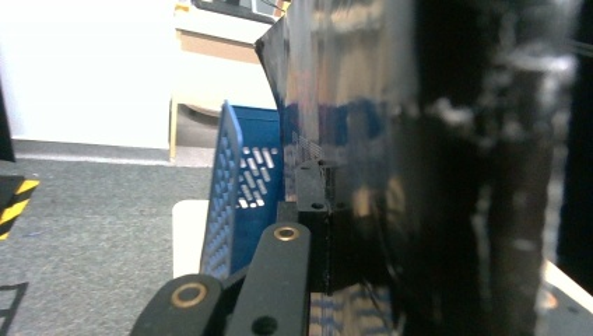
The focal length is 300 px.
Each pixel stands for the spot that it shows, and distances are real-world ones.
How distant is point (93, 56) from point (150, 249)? 0.84 metres
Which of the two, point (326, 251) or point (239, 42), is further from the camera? point (239, 42)
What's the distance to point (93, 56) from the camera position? 1.26 metres
